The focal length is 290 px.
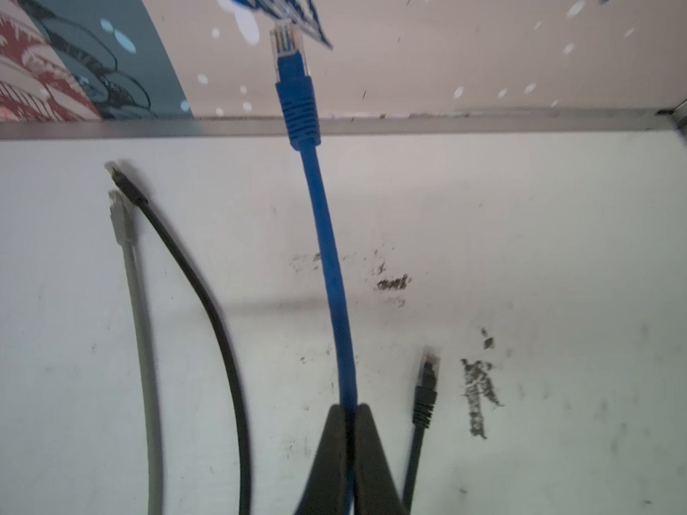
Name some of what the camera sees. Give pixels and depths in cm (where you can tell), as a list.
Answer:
- worktop (564, 267): 24.0 cm
- blue plug (289, 44)
- blue cable (326, 249)

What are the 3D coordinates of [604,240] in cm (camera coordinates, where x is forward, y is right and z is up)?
(25.1, 23.3, 1.4)

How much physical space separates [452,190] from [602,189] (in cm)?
15.0

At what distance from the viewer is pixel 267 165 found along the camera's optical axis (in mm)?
260

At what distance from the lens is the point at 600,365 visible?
0.698ft

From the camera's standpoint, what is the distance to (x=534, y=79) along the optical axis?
295mm

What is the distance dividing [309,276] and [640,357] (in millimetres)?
260

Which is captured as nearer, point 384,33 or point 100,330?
point 100,330

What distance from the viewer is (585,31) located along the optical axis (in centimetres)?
25.7

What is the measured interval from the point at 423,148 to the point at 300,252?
153 millimetres

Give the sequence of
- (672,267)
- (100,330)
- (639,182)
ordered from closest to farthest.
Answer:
1. (100,330)
2. (672,267)
3. (639,182)

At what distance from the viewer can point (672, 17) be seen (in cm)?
24.9

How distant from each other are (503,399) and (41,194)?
1.266ft

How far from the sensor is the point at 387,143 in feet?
0.908

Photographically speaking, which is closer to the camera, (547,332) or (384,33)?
(547,332)

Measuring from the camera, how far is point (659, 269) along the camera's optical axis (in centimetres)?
24.4

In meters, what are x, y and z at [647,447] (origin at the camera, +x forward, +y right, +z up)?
(0.195, 0.209, -0.122)

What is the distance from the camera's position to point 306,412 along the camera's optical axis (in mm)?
193
